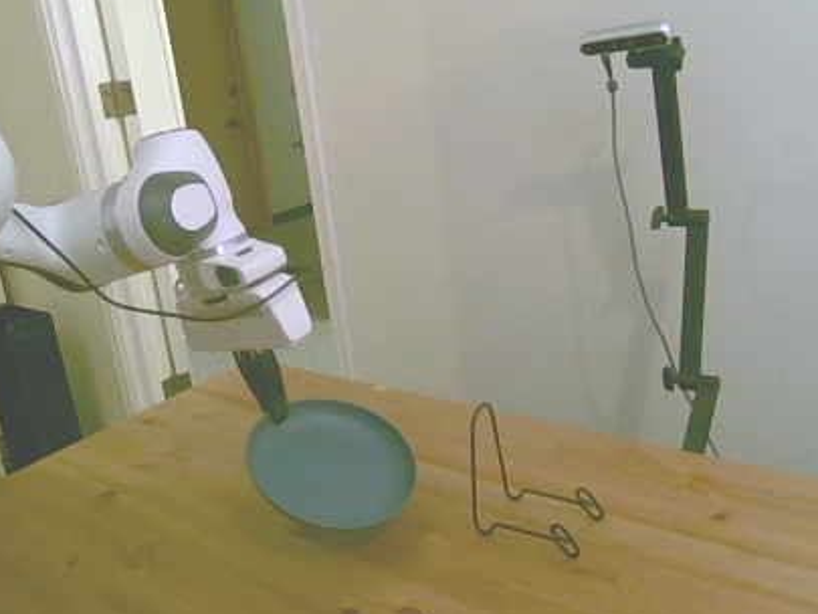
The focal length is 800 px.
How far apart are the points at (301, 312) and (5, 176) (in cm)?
34.5
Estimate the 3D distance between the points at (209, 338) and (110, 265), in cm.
18.5
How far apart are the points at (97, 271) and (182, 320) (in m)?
0.18
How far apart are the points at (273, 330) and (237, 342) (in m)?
0.07
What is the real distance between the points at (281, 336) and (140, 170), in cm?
22.1
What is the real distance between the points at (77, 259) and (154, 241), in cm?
9.2
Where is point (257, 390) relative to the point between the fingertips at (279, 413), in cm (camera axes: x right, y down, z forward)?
-2.5, -2.8, -1.0
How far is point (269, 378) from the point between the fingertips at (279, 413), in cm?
5.2
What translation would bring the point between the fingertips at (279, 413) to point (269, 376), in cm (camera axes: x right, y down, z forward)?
-0.9, -4.6, -2.6
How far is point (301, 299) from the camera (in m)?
0.85
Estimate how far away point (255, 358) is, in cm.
90.3
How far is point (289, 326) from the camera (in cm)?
83.4
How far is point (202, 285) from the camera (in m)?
0.86
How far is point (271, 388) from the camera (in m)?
0.92
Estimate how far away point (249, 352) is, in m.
0.91
